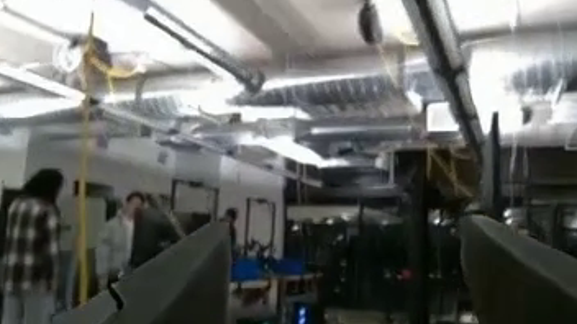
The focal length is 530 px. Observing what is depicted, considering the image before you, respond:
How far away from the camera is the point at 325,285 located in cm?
536.6

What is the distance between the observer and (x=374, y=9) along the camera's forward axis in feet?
12.044

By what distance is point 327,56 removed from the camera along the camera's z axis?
4471 millimetres

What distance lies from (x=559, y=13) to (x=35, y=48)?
3.770 m

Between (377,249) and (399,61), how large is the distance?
214.7 centimetres

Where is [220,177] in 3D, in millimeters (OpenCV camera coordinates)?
(-687, 153, 5380)

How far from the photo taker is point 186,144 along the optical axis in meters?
5.374

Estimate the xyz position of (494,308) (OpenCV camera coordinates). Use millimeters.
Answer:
(35, 25, 91)

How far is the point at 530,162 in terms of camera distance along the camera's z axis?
533.5 centimetres

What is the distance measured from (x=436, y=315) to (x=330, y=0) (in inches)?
108.82

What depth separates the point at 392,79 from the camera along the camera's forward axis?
4.268 metres

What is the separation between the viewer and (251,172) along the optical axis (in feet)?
17.856

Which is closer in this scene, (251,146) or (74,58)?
(74,58)

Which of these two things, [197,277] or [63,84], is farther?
[63,84]

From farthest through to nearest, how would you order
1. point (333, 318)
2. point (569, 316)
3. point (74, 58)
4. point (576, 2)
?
point (333, 318)
point (74, 58)
point (576, 2)
point (569, 316)

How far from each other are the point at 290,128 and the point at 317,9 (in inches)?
73.42

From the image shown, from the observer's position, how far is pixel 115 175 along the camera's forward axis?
519.1cm

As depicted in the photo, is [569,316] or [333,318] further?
[333,318]

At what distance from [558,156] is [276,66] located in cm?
300.2

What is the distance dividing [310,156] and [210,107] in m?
1.204

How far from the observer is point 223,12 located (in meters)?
3.827

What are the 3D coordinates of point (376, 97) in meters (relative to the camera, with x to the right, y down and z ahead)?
(0.767, -0.570, 4.637)

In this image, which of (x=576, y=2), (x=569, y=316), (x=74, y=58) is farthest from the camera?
(x=74, y=58)
